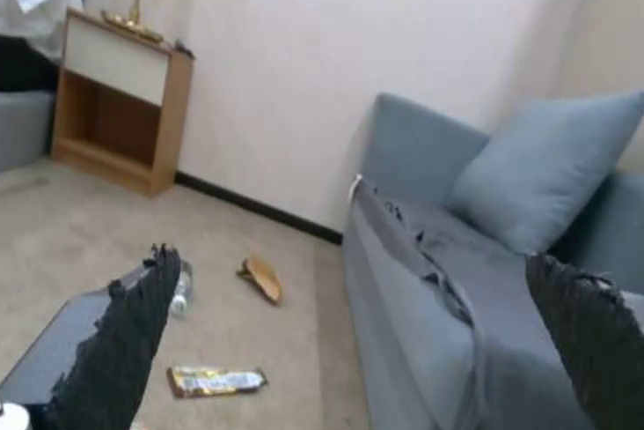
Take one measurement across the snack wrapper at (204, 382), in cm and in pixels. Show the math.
Physical size ≈ 19.7 cm
Edges: (170, 382), (267, 382)
Apparent size = 267 − 170 = 97 px
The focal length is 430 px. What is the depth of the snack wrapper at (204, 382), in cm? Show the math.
Depth = focal length × physical size / apparent size = 430 × 19.7 / 97 = 87.3 cm
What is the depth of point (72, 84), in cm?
166.5
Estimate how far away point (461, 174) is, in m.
1.77
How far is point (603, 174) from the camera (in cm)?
121.6
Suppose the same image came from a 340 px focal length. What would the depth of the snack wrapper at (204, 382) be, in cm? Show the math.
Depth = focal length × physical size / apparent size = 340 × 19.7 / 97 = 69.1 cm
